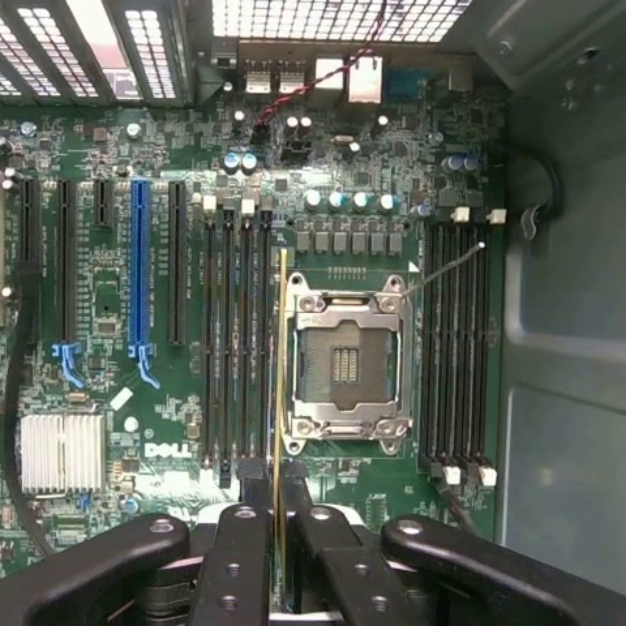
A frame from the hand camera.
Suppose the empty processor socket is pushed on its right side, camera view. Does it slide toward the silver heatsink?
yes
If the silver heatsink were stacked directly on top of the empty processor socket, which way would the silver heatsink have to shift sideways in the image: left or right?
right
